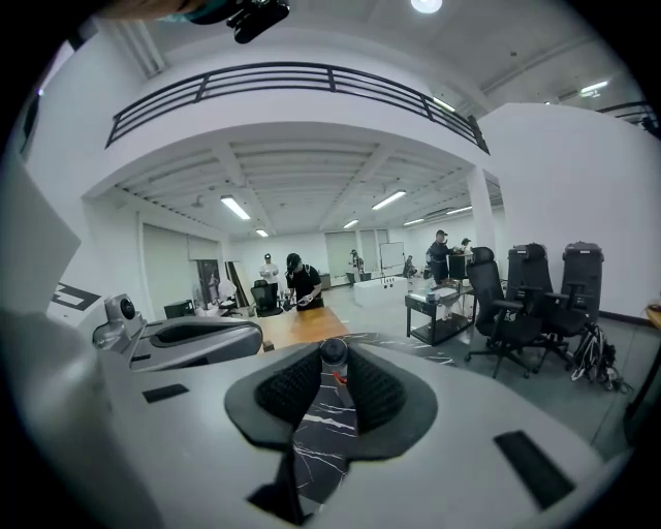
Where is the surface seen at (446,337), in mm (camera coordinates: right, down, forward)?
(1367, 865, 1564)

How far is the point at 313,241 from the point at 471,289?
15.240ft

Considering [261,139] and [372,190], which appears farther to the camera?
[372,190]

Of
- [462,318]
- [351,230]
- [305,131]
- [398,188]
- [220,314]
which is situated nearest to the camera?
[305,131]

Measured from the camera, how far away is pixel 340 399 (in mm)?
433

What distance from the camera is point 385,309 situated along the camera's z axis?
365.6 cm

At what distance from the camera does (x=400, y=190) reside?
2.699 m

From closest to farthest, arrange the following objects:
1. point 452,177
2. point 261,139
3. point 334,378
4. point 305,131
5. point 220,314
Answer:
point 334,378
point 305,131
point 261,139
point 452,177
point 220,314

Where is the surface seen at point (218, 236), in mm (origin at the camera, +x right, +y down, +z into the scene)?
(-3887, -1014, 4509)

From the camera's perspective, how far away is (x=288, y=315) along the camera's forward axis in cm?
203.4

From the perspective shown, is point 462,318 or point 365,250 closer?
point 462,318

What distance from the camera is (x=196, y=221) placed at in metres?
3.238

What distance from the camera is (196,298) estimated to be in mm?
3499

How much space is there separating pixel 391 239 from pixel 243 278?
18.161ft

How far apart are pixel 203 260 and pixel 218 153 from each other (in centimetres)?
407.3

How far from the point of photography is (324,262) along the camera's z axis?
550.9 cm

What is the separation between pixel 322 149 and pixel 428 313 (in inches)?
92.07

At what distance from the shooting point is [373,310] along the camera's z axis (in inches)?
145.88

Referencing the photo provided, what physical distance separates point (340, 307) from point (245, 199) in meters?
3.439

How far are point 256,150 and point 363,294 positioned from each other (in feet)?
12.223

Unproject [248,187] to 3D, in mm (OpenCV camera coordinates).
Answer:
(-1311, -1204, 2069)

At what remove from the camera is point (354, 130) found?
1180 millimetres

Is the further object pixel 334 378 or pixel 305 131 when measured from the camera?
pixel 305 131
